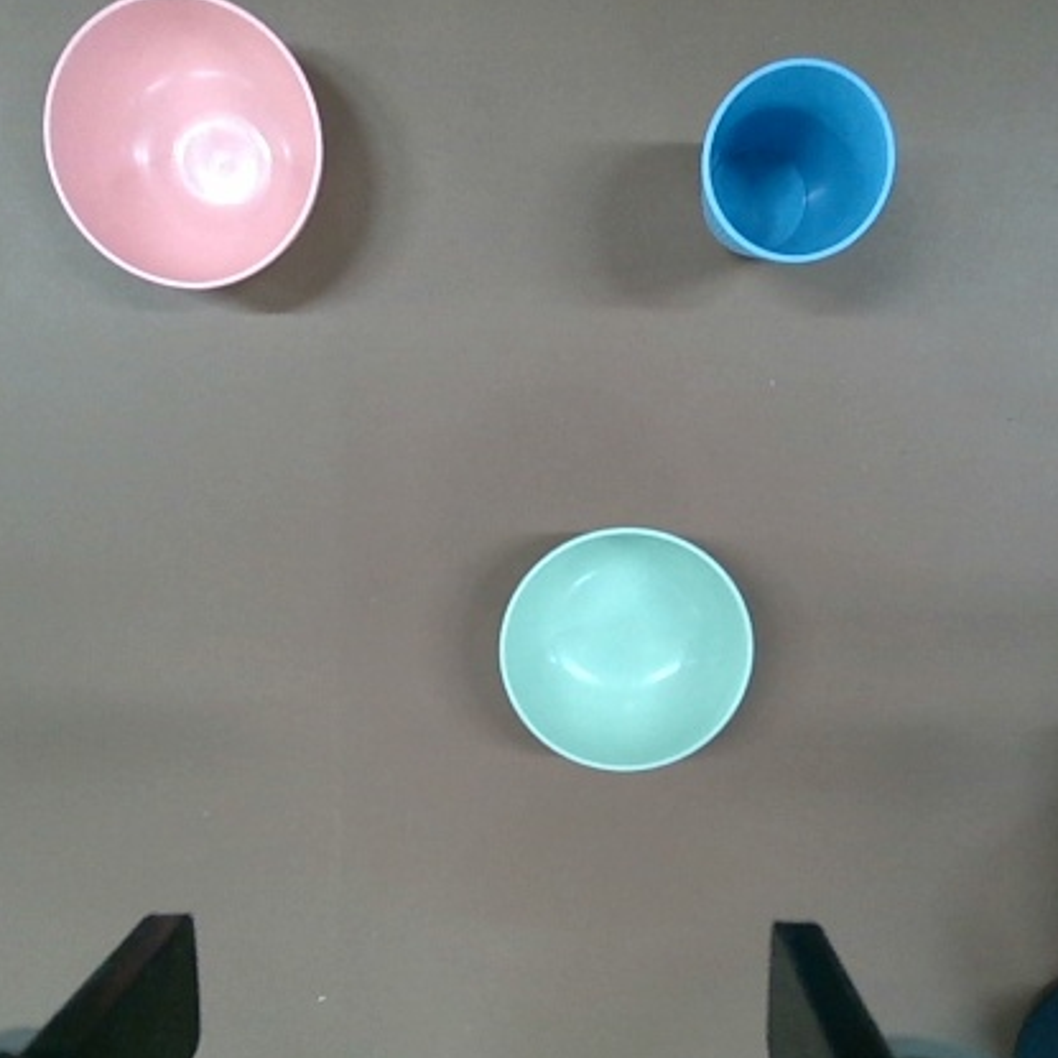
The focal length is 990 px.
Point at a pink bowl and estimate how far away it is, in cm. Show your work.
Location: (184, 141)
Edges: (44, 138), (319, 138)
Size in pixels = 319 − 44 = 275 px
Actual size ≈ 13.2 cm
Depth = focal length × actual size ÷ size in pixels = 990 × 13.2 ÷ 275 = 47.5 cm
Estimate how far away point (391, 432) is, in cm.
55.6
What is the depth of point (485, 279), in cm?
53.7
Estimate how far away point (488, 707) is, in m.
0.591
